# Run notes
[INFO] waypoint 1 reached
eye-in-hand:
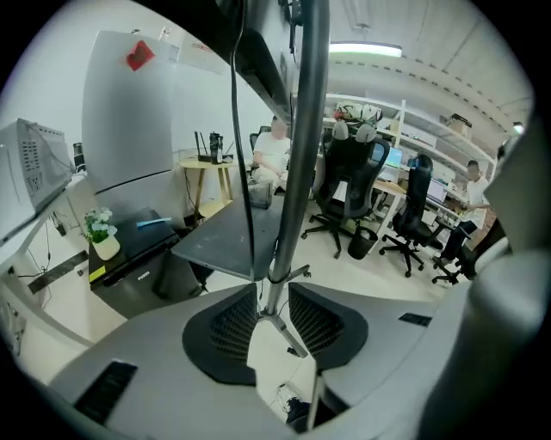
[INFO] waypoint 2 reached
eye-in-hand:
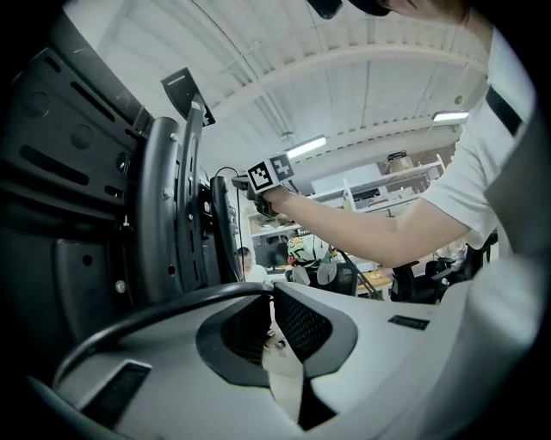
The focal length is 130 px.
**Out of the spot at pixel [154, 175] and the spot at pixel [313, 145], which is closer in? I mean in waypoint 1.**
spot at pixel [313, 145]

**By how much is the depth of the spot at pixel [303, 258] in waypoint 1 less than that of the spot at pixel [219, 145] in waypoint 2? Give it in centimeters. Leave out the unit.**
84.1

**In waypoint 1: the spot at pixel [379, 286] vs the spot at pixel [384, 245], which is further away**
spot at pixel [384, 245]

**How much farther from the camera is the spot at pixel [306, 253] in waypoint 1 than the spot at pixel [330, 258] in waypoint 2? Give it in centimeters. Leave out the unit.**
46.3

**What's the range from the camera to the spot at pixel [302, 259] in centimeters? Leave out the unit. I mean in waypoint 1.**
110.6

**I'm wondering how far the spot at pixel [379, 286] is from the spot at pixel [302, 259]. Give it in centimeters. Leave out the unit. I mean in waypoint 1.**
78.0

